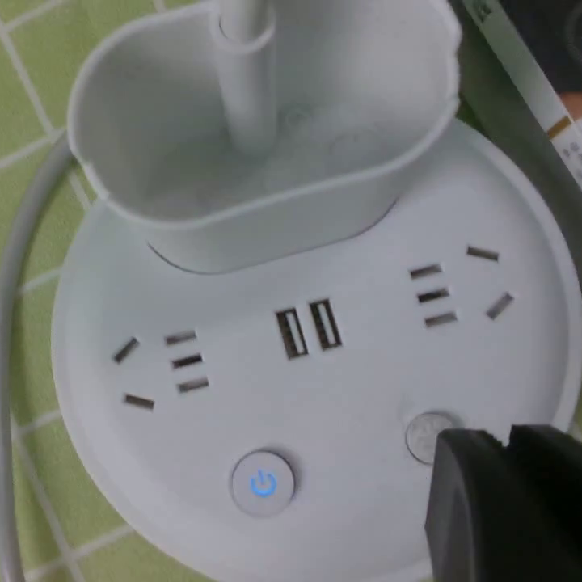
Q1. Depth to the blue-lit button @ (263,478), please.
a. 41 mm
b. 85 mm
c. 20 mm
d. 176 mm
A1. d

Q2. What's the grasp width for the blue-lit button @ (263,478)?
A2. 15 mm

